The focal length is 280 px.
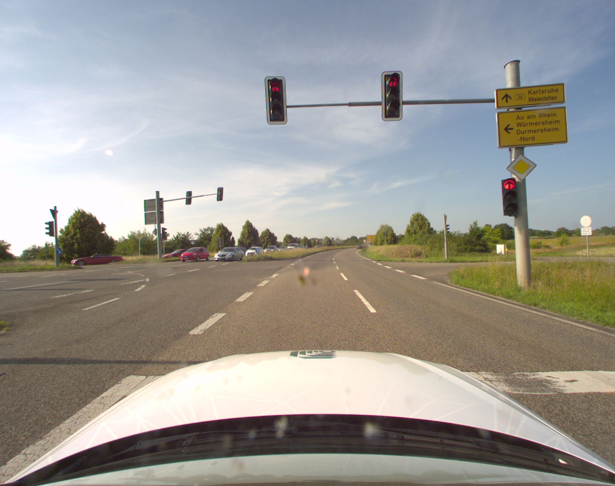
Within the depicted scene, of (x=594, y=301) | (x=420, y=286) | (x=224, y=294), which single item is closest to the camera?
(x=594, y=301)

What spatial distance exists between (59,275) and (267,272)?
12131 mm

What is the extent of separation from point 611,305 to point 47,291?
53.6 feet

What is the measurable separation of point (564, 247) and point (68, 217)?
82.3 metres

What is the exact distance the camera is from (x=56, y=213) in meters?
21.3

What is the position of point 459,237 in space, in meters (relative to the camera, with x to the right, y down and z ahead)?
(16.45, -0.60, 30.09)

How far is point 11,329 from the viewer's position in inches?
209

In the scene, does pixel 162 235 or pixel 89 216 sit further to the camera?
pixel 89 216

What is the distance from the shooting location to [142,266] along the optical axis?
23278 mm

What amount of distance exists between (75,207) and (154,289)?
1582 inches

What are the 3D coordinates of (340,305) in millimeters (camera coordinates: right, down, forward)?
(850, 1559, 7069)

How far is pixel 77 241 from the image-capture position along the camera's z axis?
37176mm

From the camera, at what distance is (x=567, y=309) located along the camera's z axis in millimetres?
5991

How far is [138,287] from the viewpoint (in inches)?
426

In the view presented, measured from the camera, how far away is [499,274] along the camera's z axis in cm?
1044

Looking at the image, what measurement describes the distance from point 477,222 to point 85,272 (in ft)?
112

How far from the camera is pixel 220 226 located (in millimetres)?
68495

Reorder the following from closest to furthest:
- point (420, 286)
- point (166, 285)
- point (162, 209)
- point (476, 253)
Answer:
point (420, 286)
point (166, 285)
point (476, 253)
point (162, 209)

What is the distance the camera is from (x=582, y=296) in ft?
21.0

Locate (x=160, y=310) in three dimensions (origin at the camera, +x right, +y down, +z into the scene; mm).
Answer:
(-3526, 1609, 6721)

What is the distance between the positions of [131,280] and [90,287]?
2339 mm
